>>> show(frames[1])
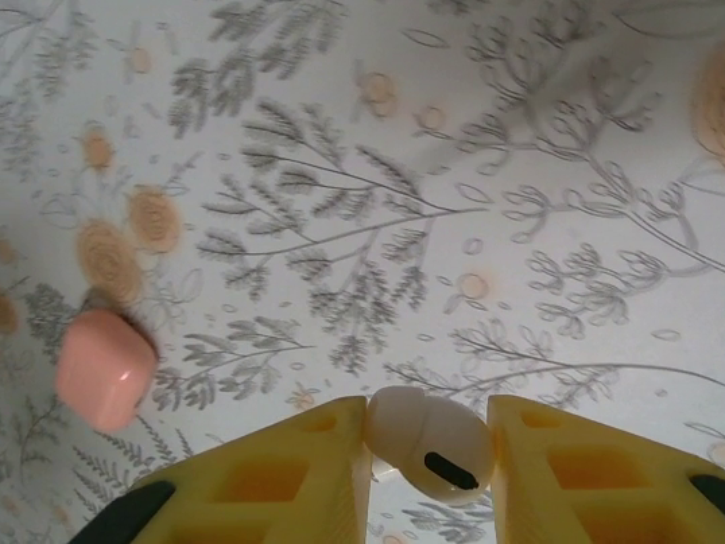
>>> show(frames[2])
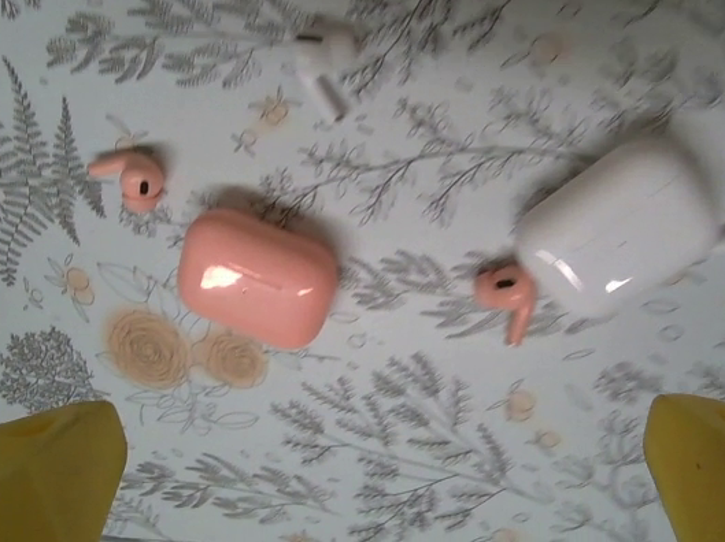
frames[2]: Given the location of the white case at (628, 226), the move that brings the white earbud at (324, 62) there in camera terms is 9.5cm right, 5.4cm down and 1.2cm back.
